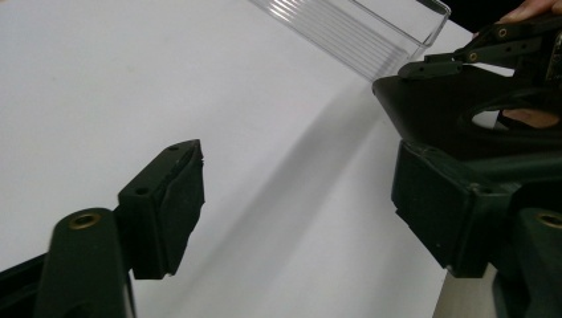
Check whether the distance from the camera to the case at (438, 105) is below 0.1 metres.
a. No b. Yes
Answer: a
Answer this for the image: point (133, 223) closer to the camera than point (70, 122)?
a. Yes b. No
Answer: a
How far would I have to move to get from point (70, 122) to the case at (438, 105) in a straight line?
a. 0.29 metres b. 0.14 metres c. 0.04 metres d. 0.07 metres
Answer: a
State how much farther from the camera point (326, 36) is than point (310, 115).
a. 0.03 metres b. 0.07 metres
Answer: b
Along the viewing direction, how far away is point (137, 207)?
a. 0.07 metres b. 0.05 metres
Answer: a
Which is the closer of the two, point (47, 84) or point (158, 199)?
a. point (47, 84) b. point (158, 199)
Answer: b
